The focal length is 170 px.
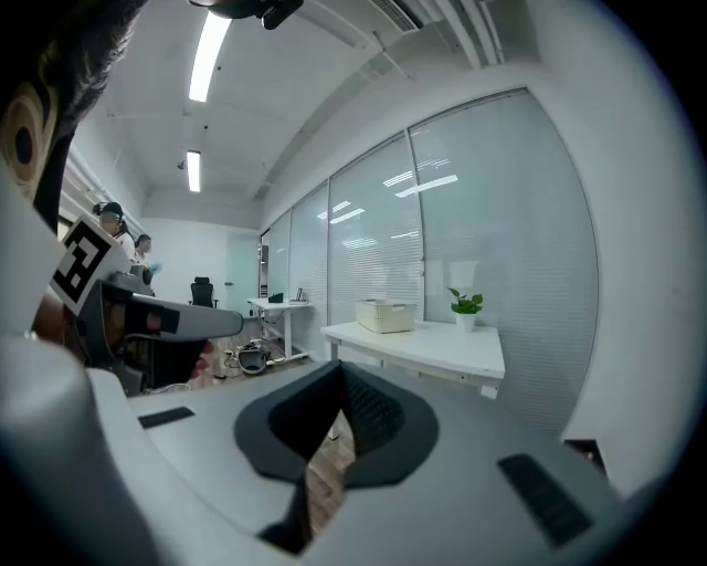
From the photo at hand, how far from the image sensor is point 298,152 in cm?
266.7

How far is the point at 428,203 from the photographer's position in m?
1.071

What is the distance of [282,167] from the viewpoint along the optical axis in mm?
3057

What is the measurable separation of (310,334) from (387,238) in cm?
158.6

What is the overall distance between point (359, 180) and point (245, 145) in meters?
2.491

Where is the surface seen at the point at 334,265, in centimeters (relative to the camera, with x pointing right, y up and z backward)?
(-13.4, 17.7, -184.3)

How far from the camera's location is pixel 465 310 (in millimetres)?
722

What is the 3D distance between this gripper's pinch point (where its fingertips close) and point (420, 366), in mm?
537

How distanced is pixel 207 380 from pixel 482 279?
2495mm

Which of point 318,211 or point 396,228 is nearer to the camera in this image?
point 396,228

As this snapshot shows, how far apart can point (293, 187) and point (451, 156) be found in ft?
8.470

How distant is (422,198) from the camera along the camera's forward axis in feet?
3.612

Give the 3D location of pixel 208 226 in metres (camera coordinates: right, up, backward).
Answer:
(-3.344, 1.351, -3.251)

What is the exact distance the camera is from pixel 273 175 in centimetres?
326.0

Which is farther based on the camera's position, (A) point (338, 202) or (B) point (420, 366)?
(A) point (338, 202)

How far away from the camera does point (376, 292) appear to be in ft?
4.643

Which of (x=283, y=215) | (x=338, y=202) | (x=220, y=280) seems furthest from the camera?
(x=220, y=280)

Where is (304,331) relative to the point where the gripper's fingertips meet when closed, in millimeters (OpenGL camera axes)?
(-594, -658, -2196)

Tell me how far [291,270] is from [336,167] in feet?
5.465

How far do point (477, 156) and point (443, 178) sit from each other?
0.943ft

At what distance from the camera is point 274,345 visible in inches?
97.66

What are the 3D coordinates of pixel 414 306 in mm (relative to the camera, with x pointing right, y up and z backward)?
(353, -129, -814)

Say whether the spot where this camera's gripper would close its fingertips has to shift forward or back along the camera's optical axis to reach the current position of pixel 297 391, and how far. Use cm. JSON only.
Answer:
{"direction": "back", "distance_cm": 3.8}

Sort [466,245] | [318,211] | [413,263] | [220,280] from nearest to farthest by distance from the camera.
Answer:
[466,245], [413,263], [318,211], [220,280]

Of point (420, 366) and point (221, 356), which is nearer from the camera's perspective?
point (420, 366)

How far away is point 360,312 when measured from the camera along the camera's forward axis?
0.988 m

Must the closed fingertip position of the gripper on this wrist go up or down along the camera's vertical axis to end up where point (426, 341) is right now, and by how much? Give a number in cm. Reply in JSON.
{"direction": "down", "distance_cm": 20.2}
